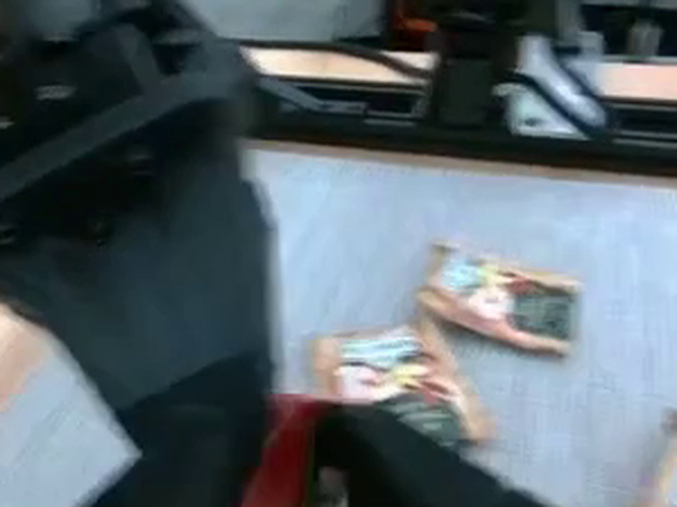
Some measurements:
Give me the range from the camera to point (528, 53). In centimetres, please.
51.8 centimetres

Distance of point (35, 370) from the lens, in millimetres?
339 millimetres

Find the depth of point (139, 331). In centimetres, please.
12.0 centimetres

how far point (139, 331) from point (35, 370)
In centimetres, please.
25.2 centimetres

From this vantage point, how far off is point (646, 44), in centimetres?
197.4 centimetres

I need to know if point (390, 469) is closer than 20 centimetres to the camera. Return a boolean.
true

